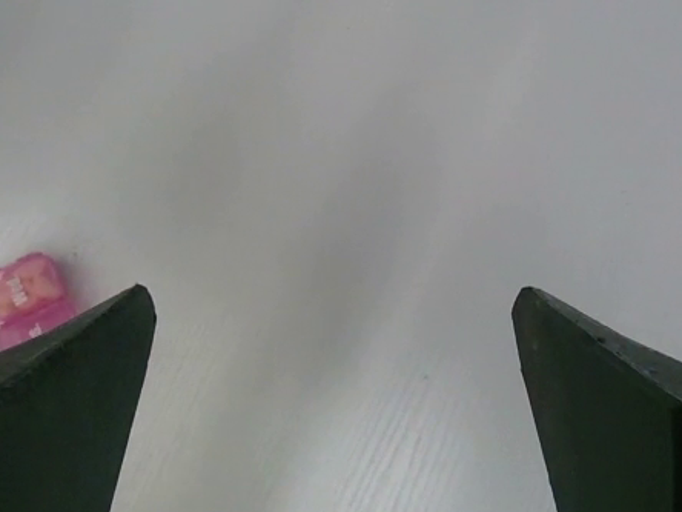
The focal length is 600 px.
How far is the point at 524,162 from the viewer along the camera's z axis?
364mm

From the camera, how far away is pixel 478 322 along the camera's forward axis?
35.0 cm

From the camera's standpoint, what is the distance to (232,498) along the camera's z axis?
13.00 inches

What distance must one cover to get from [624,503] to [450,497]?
26.1 centimetres

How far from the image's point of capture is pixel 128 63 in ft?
1.177

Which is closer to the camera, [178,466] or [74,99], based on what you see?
[178,466]

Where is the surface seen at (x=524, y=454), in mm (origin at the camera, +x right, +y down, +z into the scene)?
(103, 111, 342)

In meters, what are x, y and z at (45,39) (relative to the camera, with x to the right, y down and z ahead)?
(-0.179, -0.131, 0.358)

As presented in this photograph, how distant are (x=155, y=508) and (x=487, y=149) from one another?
0.276 metres

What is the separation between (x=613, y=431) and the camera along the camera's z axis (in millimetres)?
97

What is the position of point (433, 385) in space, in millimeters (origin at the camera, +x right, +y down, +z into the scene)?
(53, 72, 344)

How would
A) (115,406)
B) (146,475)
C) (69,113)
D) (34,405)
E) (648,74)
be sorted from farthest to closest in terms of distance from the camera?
(648,74) > (69,113) > (146,475) > (115,406) > (34,405)

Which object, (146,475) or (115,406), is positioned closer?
(115,406)

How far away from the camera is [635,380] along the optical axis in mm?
90

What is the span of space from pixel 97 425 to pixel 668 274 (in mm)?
346

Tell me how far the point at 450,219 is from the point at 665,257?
134 mm

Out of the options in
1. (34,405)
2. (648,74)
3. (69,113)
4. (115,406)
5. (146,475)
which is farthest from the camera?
(648,74)

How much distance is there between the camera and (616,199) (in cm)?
36.5

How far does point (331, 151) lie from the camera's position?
35.9 cm

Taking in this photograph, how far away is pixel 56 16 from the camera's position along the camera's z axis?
360mm

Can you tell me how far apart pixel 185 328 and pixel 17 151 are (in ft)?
0.470

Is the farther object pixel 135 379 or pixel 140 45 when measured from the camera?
pixel 140 45

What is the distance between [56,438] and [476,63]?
337 millimetres
